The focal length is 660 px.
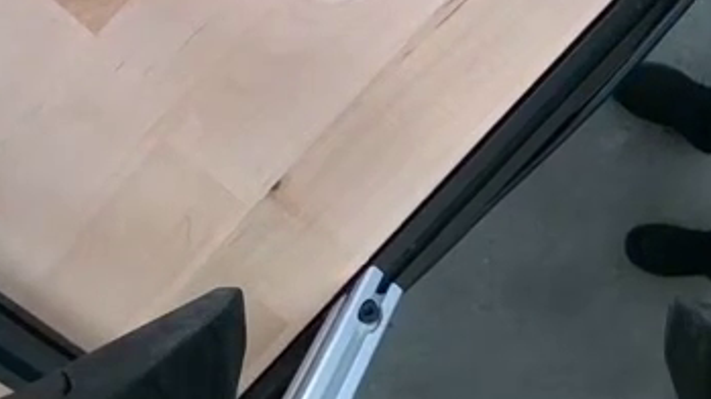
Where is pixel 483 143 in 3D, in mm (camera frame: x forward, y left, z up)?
(287, -57, 24)

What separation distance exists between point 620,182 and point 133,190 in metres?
1.089

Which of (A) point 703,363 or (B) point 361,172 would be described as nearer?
(A) point 703,363

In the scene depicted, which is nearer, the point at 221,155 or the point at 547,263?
the point at 221,155

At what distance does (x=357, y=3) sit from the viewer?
26.8cm

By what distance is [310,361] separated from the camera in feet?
0.895

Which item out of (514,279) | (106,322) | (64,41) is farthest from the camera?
(514,279)

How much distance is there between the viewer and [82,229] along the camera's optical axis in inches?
10.88

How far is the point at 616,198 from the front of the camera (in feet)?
3.935

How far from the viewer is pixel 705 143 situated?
1.045 m

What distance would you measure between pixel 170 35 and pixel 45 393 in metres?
0.215

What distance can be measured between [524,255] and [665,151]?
32.7 centimetres

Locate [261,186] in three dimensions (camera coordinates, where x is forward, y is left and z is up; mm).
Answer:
(281, 38, 5)

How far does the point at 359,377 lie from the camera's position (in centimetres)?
27.5

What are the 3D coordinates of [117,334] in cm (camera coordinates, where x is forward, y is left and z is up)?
(28.8, 10.1, -5.8)

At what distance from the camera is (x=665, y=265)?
1.184 metres

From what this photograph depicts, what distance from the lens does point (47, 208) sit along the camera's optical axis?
0.273 metres

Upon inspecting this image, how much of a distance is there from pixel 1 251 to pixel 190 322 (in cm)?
22.0

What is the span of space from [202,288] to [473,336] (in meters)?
1.014

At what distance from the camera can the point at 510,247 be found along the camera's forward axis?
3.931ft

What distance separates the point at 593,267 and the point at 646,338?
0.675 ft

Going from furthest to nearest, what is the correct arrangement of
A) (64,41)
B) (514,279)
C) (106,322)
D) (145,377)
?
(514,279) > (106,322) > (64,41) > (145,377)
